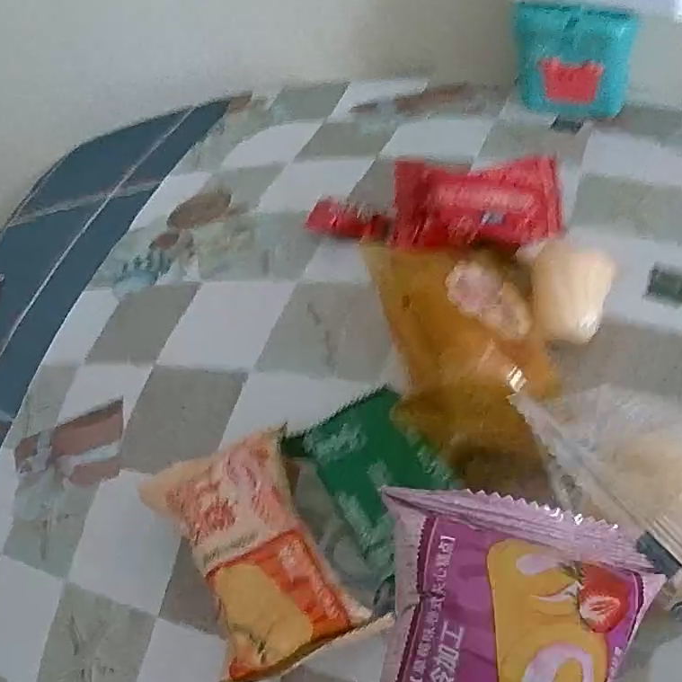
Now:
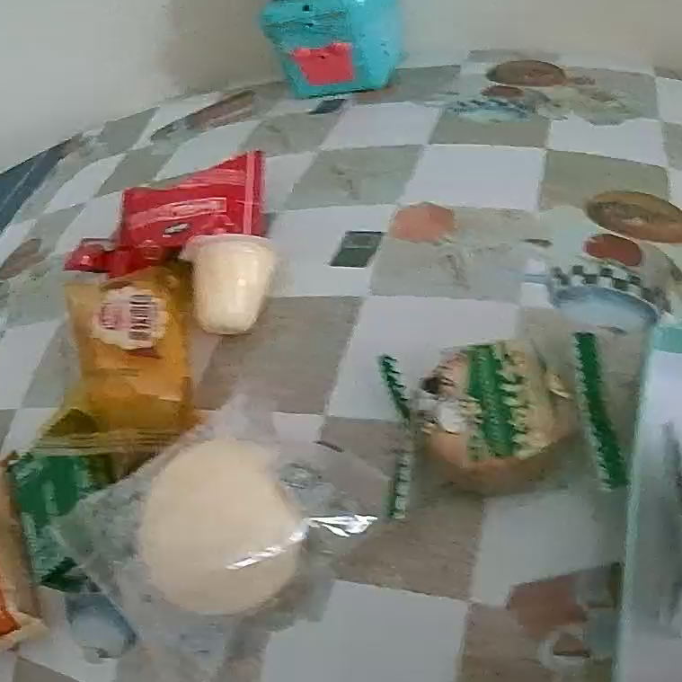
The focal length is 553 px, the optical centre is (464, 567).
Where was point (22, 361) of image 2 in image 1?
[243, 321]
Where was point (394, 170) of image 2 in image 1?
[669, 211]
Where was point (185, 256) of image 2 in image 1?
[532, 251]
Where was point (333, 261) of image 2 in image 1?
[647, 292]
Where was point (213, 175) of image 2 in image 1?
[515, 172]
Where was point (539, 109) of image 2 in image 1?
out of view
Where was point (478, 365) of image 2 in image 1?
out of view
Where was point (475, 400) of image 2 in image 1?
out of view
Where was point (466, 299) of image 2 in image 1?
out of view
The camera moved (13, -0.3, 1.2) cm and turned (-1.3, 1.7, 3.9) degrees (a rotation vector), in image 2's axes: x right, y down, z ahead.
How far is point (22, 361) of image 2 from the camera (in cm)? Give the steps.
Same point in image 1: (243, 321)
Lens distortion: too large to triangulate
Estimated depth ≈ 22.9 cm
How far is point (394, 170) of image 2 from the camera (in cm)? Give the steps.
Same point in image 1: (669, 211)
Lens distortion: too large to triangulate
Estimated depth ≈ 23.2 cm
